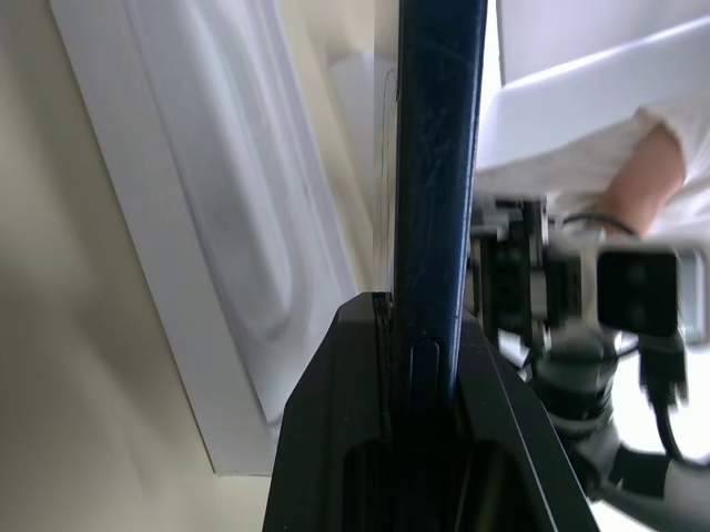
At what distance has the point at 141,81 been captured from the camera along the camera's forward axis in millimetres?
129

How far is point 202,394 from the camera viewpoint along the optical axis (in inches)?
5.07

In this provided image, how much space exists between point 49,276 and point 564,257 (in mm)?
205

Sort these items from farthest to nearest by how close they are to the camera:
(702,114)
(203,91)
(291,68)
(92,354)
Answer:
(702,114) → (291,68) → (203,91) → (92,354)

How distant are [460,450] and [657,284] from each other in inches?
6.61

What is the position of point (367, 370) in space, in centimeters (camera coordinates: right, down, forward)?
(0.2, 1.6, 6.9)

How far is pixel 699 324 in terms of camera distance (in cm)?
17.4

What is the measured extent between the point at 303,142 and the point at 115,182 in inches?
5.45

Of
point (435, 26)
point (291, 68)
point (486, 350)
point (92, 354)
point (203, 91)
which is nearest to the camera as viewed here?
point (435, 26)

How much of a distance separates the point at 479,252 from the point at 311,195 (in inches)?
3.71

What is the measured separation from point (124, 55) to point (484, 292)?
182 millimetres

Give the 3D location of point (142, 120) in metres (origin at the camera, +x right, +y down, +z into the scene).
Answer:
(-0.062, -0.044, 0.126)

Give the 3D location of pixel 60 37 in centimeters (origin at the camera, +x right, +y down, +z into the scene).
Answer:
(-7.7, -6.0, 11.1)

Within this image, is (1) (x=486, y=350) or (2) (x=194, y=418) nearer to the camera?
(1) (x=486, y=350)

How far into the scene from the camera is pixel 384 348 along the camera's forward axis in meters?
0.072

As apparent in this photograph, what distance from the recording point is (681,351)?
0.600 feet

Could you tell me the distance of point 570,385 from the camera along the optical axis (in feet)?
1.007

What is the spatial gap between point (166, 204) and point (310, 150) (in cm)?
13.4

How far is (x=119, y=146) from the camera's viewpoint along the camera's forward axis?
0.392 feet

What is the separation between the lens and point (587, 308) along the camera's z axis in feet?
0.680

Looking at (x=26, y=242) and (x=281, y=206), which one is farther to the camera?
(x=281, y=206)

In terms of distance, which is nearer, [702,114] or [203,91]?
[203,91]

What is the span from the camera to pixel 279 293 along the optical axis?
17.9cm
